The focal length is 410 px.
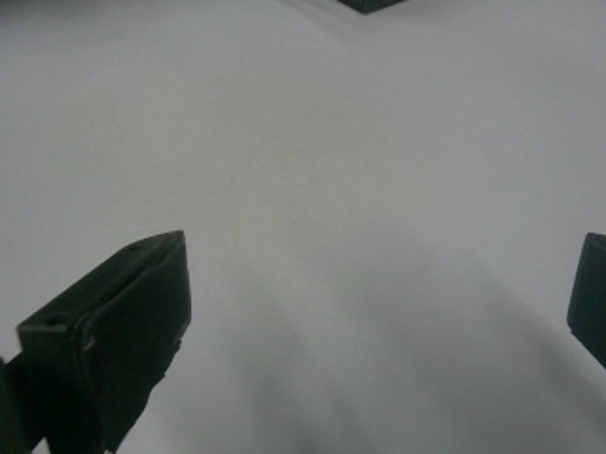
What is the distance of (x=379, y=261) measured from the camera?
17.0 centimetres

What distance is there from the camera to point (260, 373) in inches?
5.69

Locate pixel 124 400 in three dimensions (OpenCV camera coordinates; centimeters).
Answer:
(-2.8, 2.8, 6.8)

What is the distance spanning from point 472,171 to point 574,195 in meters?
0.049

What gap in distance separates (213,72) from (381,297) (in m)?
0.193

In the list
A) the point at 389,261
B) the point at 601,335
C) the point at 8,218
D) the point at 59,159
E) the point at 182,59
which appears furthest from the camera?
the point at 182,59

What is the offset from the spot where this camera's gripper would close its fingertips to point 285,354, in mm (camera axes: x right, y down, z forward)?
(-24, 39, 37)

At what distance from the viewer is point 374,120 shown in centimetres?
23.1

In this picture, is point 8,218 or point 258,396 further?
point 8,218

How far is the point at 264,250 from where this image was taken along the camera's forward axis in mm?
178

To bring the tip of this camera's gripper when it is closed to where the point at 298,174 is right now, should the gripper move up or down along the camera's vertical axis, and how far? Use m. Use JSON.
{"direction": "up", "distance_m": 0.032}

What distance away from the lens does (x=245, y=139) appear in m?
0.227

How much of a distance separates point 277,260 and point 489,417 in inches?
3.82

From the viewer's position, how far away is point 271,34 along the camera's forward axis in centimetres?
30.2

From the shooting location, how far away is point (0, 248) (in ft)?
0.619

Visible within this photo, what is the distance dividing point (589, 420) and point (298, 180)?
0.150 metres

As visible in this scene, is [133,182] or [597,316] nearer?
[597,316]

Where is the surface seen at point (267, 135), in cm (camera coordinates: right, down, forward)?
(-1.9, -5.0, 22.8)

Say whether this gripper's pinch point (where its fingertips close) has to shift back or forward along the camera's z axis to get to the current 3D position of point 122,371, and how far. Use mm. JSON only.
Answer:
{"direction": "back", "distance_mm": 44}

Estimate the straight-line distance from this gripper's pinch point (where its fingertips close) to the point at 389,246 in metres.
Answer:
0.066

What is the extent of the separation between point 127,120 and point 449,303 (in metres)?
0.202

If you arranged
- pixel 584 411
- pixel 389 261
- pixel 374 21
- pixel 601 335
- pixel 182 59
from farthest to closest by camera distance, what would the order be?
pixel 374 21
pixel 182 59
pixel 389 261
pixel 584 411
pixel 601 335

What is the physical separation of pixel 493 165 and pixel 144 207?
0.172m

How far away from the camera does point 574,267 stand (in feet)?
0.530

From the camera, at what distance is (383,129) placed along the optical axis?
0.226 m

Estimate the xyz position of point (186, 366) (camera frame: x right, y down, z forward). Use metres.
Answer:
(-0.041, 0.049, 0.148)
